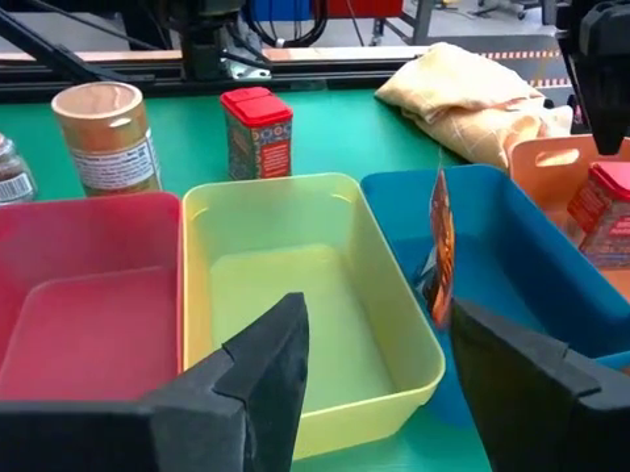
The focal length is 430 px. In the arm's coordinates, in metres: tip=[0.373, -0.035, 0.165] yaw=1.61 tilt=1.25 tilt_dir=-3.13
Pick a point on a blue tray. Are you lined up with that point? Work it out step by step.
Blue tray: at (534, 303)
Going straight down, the gripper lands: below the image
Gap right in the image ≈ 0.148 m
Gap up in the image ≈ 0.151 m
Image right, in the arm's axes = (cos(yaw), sin(yaw)) = (cos(1.61), sin(1.61)) = (-0.039, 0.999)
Image up, in the arm's axes = (-sin(yaw), cos(yaw)) = (-0.999, -0.039)
Move = gap right * image right + gap up * image up = 0.148 * (-0.039, 0.999) + 0.151 * (-0.999, -0.039) = (-0.157, 0.142) m
Goal = tip + move = (0.373, -0.035) + (-0.157, 0.142) = (0.216, 0.107) m
Length of the move = sqrt((-0.157)^2 + 0.142^2) = 0.212 m
Lined up (within 0.02 m)? 0.212 >= 0.02, so no
